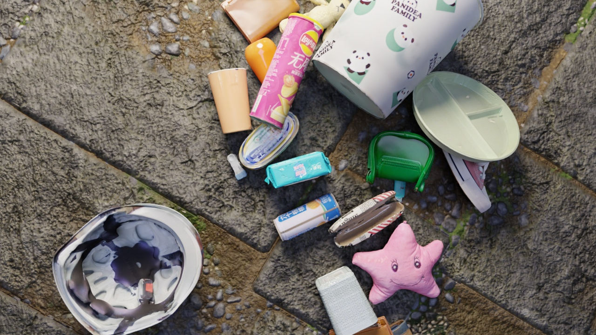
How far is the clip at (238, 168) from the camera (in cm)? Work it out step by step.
Edges: (230, 153), (242, 178)
Physical size ≈ 5.8 cm
Size in pixels = √((242 - 230)² + (178 - 153)²) = 28 px
Focal length ≈ 430 px
Depth = focal length · physical size / size in pixels = 430 · 5.8 / 28 = 89.1 cm
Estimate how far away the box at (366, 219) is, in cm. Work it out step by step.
Edges: (334, 242), (402, 203)
Physical size ≈ 16.2 cm
Size in pixels = √((402 - 334)² + (242 - 203)²) = 78 px
Depth = focal length · physical size / size in pixels = 430 · 16.2 / 78 = 89.3 cm
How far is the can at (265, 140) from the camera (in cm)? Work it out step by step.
Edges: (242, 164), (295, 115)
Physical size ≈ 14.9 cm
Size in pixels = √((295 - 242)² + (164 - 115)²) = 72 px
Depth = focal length · physical size / size in pixels = 430 · 14.9 / 72 = 89.0 cm
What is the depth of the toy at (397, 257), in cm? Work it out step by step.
Edges: (352, 258), (439, 258)
Physical size ≈ 18.1 cm
Size in pixels = 439 - 352 = 87 px
Depth = focal length · physical size / size in pixels = 430 · 18.1 / 87 = 89.5 cm
